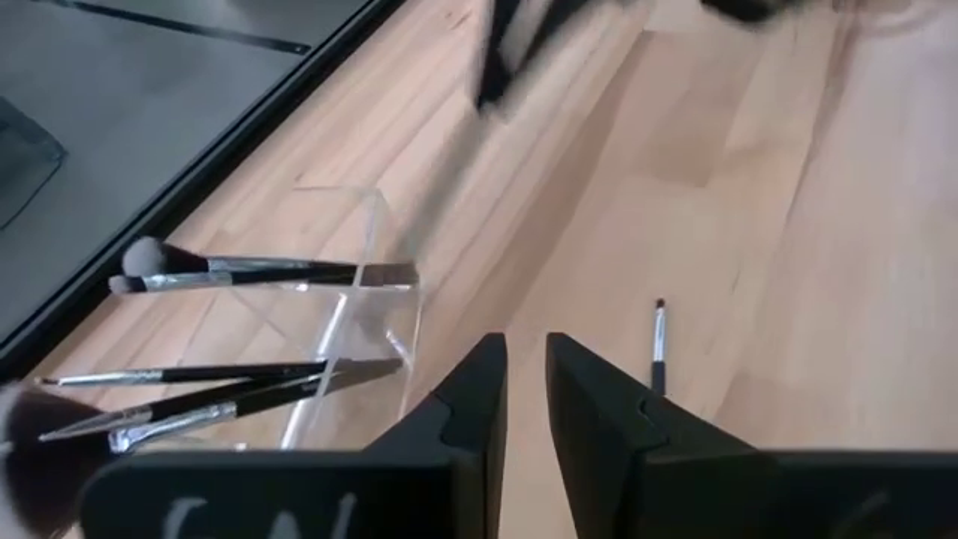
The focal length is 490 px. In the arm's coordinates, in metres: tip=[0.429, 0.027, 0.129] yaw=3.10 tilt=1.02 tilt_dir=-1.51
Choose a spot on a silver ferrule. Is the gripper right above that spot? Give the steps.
Silver ferrule: at (130, 436)
Spot straight below the gripper: (558, 502)
Error right in the image ≈ -0.141 m
Error up in the image ≈ 0.006 m
Image right, in the arm's axes = (cos(yaw), sin(yaw)) = (cos(3.10), sin(3.10)) = (-0.999, 0.042)
Image up, in the arm's axes = (-sin(yaw), cos(yaw)) = (-0.042, -0.999)
Move = error right · image right + error up · image up = -0.141 · (-0.999, 0.042) + 0.006 · (-0.042, -0.999) = (0.141, -0.012) m
New position = tip + move = (0.429, 0.027) + (0.141, -0.012) = (0.570, 0.015) m
Distance to move = √(0.141² + (-0.012)²) = 0.142 m
Lined up (within 0.02 m)? 0.142 ≥ 0.02, so no
